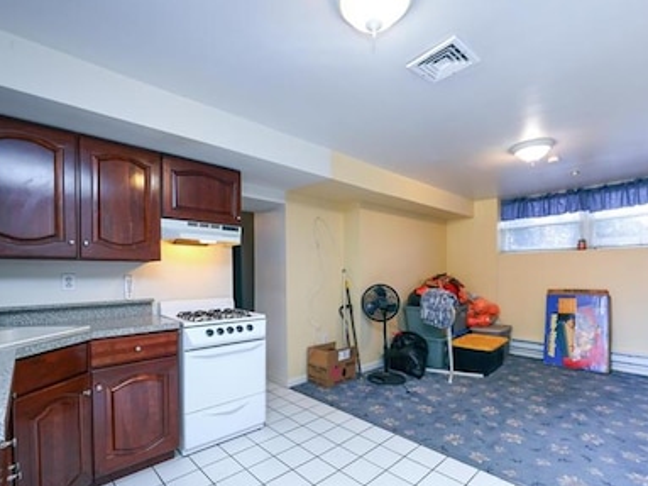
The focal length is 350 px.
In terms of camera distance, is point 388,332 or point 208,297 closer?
point 208,297

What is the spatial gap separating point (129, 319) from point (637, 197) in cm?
507

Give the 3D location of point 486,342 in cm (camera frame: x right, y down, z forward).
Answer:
(190, 120, 386)

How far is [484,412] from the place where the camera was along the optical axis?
268cm

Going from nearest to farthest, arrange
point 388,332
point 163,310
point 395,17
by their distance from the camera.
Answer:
point 395,17, point 163,310, point 388,332

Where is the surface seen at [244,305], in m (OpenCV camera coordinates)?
(-0.96, 0.82, 4.26)

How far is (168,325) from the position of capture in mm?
2173

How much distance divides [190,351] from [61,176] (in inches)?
48.9

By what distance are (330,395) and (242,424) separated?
3.38 ft

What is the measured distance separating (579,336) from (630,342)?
0.50 meters

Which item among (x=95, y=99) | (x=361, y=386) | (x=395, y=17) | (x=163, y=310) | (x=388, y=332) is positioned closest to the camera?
(x=395, y=17)

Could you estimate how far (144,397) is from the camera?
2031 mm

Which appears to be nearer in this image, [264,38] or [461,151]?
[264,38]

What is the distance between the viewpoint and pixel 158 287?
275cm

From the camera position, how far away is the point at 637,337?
363 cm

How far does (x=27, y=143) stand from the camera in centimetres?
202

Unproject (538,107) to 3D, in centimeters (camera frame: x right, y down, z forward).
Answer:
(140, -85, 231)

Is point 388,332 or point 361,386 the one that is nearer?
point 361,386

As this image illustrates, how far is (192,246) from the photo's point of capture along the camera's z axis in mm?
2955

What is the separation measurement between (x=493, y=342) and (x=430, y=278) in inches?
50.7

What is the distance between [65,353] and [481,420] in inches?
109

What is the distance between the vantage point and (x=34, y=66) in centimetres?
178

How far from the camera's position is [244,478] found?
6.24 ft
